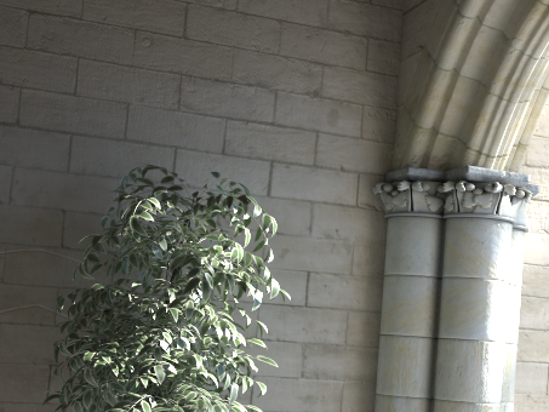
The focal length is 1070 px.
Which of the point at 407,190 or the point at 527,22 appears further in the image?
the point at 407,190

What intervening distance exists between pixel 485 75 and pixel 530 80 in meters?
0.17

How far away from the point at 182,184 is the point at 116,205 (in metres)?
0.25

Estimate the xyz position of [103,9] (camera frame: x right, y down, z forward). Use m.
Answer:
(-0.60, -0.69, 3.99)

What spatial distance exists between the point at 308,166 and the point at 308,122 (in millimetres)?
168

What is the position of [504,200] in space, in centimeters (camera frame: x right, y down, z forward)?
(86, -2, 395)

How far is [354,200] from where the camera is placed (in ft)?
13.8

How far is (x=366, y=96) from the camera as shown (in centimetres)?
427

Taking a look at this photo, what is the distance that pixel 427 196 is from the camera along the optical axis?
4.06m

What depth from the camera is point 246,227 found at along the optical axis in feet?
12.4

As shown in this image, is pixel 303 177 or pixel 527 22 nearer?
pixel 527 22

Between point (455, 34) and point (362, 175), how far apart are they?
0.67m

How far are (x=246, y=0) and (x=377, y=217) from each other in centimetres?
96

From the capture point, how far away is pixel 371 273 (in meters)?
4.20

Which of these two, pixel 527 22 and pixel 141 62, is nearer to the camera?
pixel 527 22

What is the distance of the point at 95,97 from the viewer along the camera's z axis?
3945 millimetres

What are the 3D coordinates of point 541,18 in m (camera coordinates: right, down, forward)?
(0.91, -0.64, 3.69)

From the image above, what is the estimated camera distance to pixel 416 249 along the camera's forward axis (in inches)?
159

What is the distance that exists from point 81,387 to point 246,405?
64 centimetres

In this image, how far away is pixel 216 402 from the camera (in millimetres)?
3462

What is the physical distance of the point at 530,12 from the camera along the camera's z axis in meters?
3.69
